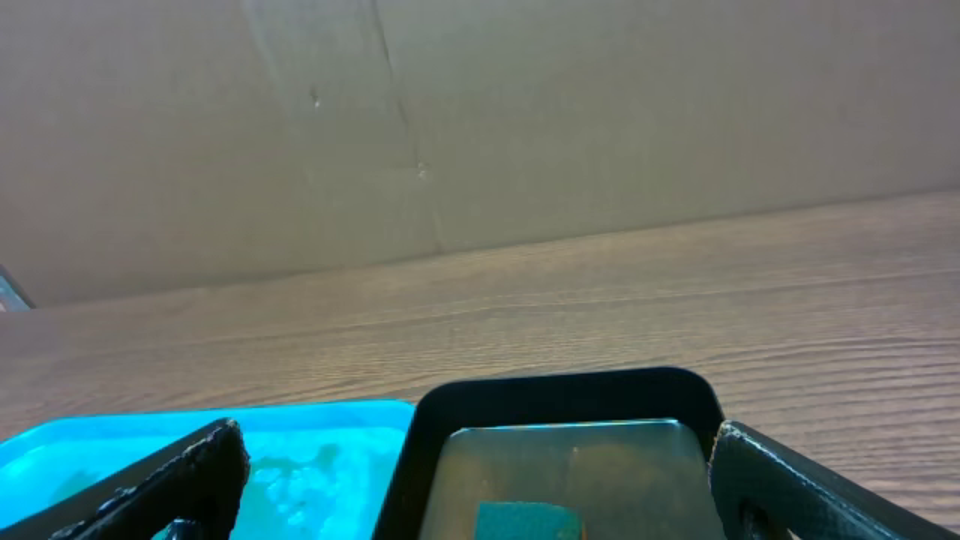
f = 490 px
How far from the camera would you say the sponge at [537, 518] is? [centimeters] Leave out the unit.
24.6

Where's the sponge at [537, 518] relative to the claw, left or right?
right

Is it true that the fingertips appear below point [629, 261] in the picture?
yes

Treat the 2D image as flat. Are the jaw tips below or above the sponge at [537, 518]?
above

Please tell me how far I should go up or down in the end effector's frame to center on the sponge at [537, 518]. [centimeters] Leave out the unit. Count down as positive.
14.6

